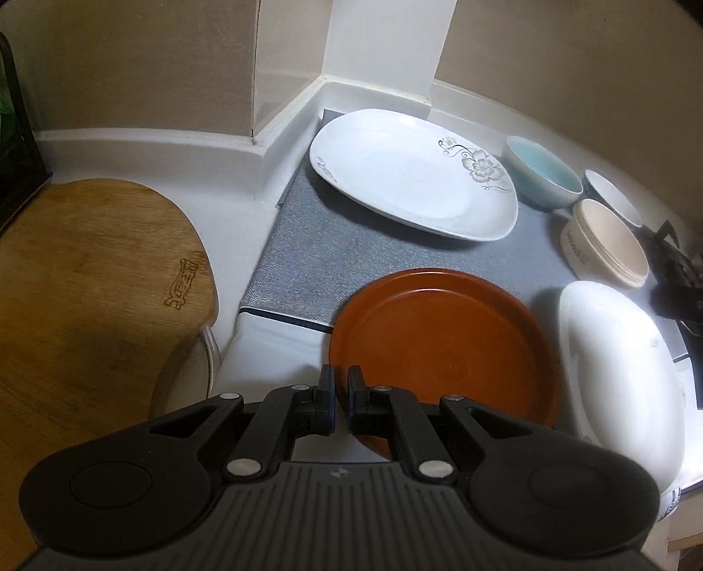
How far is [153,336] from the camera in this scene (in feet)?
0.57

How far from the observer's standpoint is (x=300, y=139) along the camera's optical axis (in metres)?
0.34

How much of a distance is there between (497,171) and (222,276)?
1.053 ft

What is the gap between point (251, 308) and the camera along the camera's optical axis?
0.21 m

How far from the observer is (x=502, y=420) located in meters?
0.08

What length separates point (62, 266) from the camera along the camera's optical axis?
0.19 meters

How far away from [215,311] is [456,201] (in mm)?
258

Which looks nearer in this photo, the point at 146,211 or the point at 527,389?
the point at 527,389

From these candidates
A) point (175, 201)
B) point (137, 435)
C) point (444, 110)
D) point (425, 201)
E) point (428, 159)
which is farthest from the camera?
point (444, 110)

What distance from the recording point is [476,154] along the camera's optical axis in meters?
0.35

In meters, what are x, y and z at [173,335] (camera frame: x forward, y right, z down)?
(0.178, -0.100, 0.025)

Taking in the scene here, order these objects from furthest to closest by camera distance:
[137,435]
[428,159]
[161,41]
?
[428,159], [161,41], [137,435]

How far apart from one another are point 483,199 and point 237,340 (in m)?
0.29

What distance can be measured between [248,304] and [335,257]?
0.256 feet

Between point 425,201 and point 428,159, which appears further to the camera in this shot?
point 428,159

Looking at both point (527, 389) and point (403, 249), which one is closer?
point (527, 389)

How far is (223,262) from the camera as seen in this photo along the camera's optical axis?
236 mm

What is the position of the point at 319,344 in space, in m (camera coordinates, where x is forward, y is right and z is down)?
(0.201, -0.013, 0.032)

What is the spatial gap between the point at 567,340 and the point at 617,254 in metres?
0.24

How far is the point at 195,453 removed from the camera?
0.06 meters

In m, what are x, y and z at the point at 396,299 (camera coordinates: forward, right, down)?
(0.215, 0.038, 0.004)

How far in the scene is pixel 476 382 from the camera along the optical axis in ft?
0.61

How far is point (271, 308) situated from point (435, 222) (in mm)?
167
